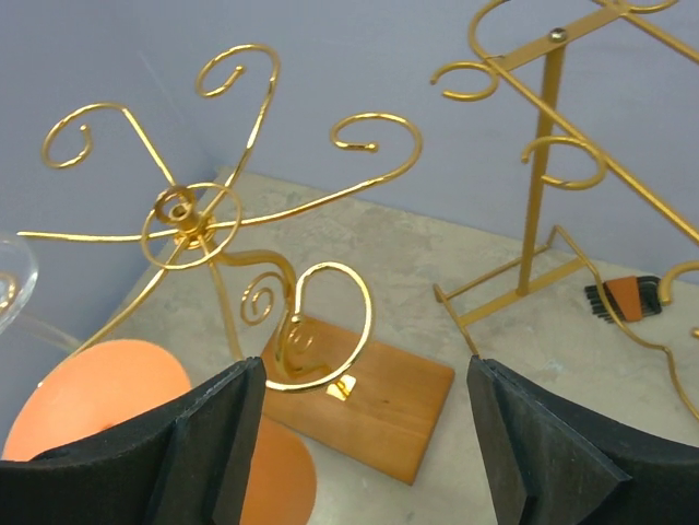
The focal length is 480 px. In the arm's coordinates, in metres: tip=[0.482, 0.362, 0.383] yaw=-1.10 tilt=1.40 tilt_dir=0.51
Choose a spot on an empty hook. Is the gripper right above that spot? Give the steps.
Empty hook: at (323, 327)
Going straight down, the gripper lands: below the picture
Error right in the picture ≈ -0.121 m
Error up in the picture ≈ 0.222 m
Picture right, in the arm's axes = (cos(yaw), sin(yaw)) = (cos(-1.10), sin(-1.10)) = (0.454, -0.891)
Picture up, in the arm's axes = (-sin(yaw), cos(yaw)) = (0.891, 0.454)
Move = error right * picture right + error up * picture up = -0.121 * (0.454, -0.891) + 0.222 * (0.891, 0.454) = (0.143, 0.209) m
Goal = tip + move = (0.482, 0.362) + (0.143, 0.209) = (0.625, 0.571) m
Distance to move = sqrt(0.143^2 + 0.209^2) = 0.253 m
Lined up (within 0.02 m)? 0.253 >= 0.02, so no
